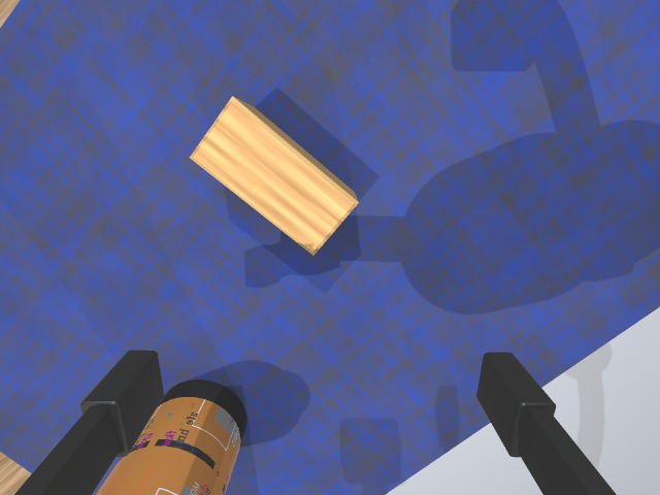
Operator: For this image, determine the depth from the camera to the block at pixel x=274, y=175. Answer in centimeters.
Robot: About 13.7 cm.
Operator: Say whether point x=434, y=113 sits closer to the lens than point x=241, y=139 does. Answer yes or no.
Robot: No.
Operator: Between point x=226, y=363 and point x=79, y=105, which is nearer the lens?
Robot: Point x=79, y=105.
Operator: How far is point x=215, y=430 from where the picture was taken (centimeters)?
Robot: About 17.8 cm.
